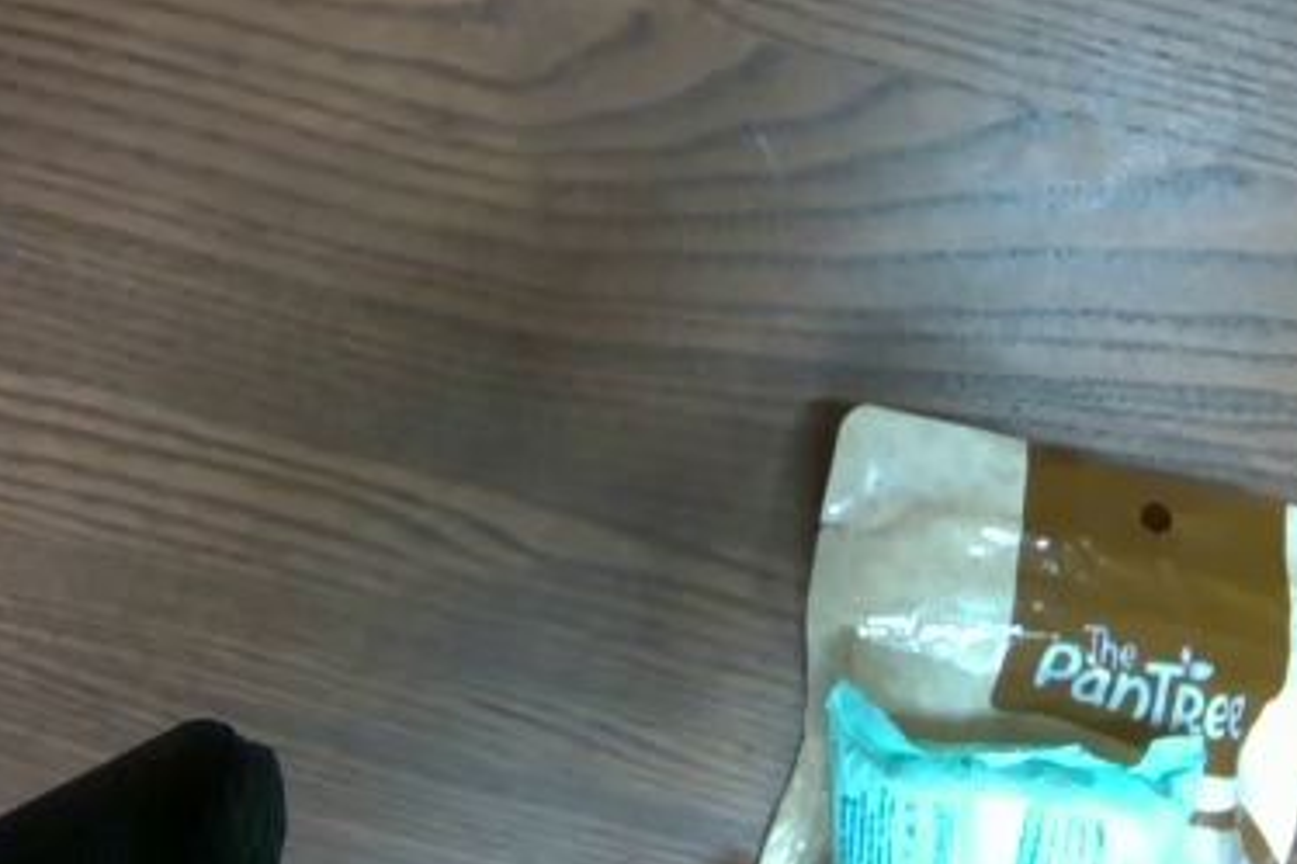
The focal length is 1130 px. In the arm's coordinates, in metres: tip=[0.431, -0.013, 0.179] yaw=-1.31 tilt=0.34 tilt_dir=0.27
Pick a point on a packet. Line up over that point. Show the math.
Packet: pixel (1066, 598)
Going straight down, the gripper lands at: (796, 439)
Offset right in the image ≈ 0.059 m
Offset up in the image ≈ -0.028 m
Image right, in the arm's axes = (cos(yaw), sin(yaw)) = (cos(-1.31), sin(-1.31)) = (0.258, -0.966)
Image up, in the arm's axes = (-sin(yaw), cos(yaw)) = (0.966, 0.258)
Move = offset right · image right + offset up · image up = 0.059 · (0.258, -0.966) + (-0.028) · (0.966, 0.258) = (-0.012, -0.064) m
Target = tip + move = (0.431, -0.013) + (-0.012, -0.064) = (0.419, -0.077) m
Length of the move = √((-0.012)² + (-0.064)²) = 0.065 m
Already lined up (within 0.02 m)? 0.065 ≥ 0.02, so no
